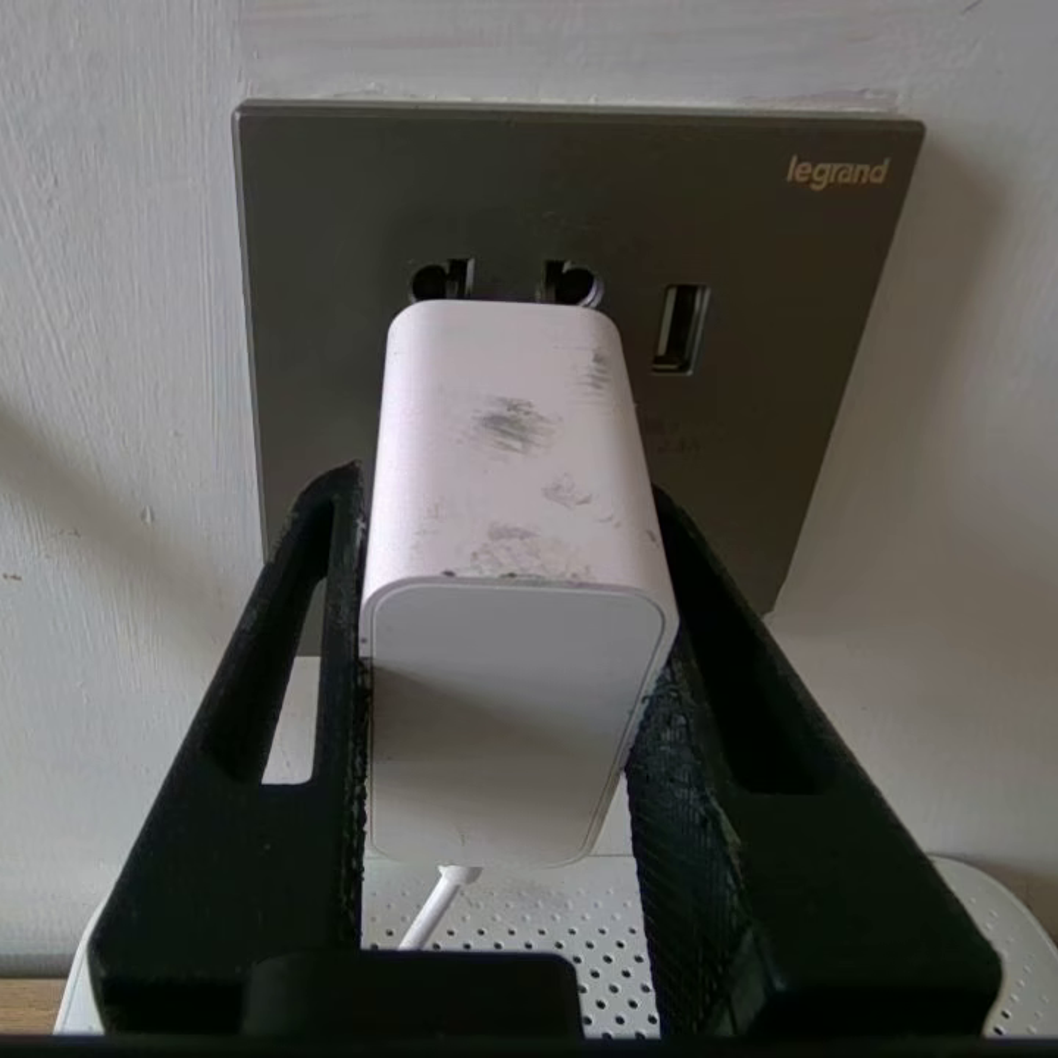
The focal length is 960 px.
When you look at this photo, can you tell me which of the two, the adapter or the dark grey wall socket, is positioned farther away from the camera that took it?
The dark grey wall socket.
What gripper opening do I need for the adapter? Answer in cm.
Approximately 3.0 cm.
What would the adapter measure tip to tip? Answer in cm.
Approximately 7.1 cm.
